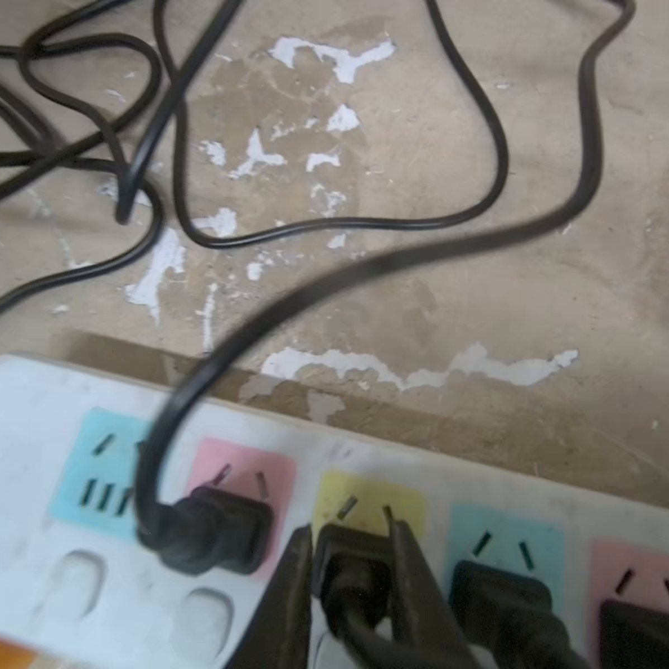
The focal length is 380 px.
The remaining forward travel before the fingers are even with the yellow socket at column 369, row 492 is 2.1cm.
